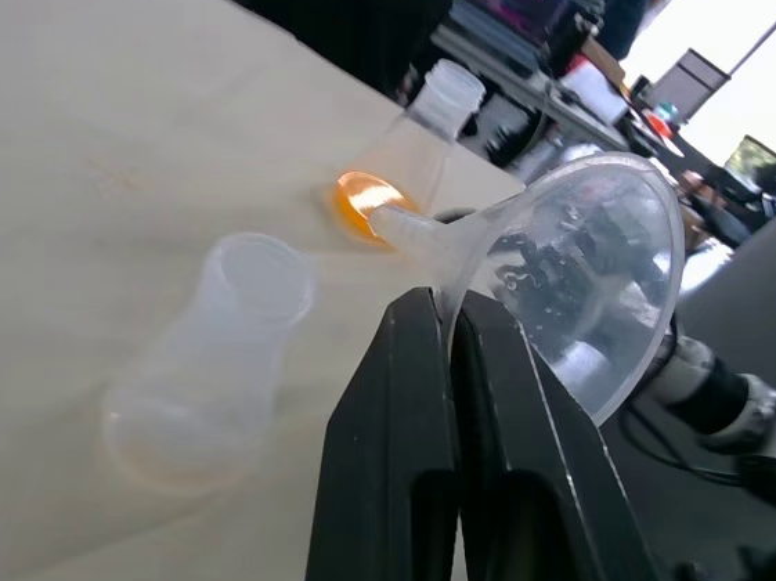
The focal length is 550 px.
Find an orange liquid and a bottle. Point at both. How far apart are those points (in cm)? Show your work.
Orange liquid: at (360, 191), depth ~ 43.5 cm
Bottle: at (400, 172), depth ~ 43.2 cm
Offset across the image ~ 3.5 cm
Depth offset = 43.5 - 43.2 = 0.3 cm
Straight-line distance = sqrt(offset across the image**2 + depth offset**2) = sqrt(3.5**2 + 0.3**2) = 3.5 cm
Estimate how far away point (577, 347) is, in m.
0.15
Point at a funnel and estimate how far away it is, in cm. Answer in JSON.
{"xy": [559, 274], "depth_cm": 13.9}
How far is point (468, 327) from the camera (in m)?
0.08
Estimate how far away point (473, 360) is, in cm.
7.3
